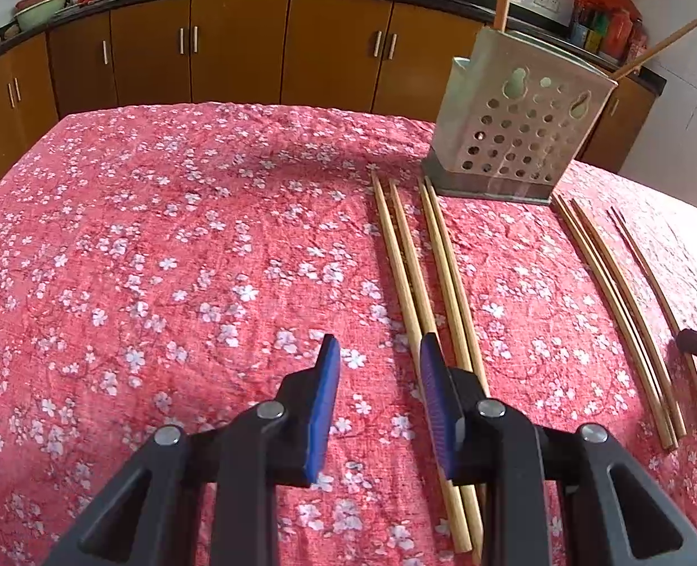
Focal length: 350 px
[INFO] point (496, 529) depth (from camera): 4.5 cm
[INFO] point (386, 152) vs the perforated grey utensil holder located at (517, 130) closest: The perforated grey utensil holder located at (517, 130)
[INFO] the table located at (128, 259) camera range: 18.9 cm
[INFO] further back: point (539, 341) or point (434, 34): Point (434, 34)
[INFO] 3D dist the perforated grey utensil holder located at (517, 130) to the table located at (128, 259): 29.4 cm
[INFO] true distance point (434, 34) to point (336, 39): 38.2 cm
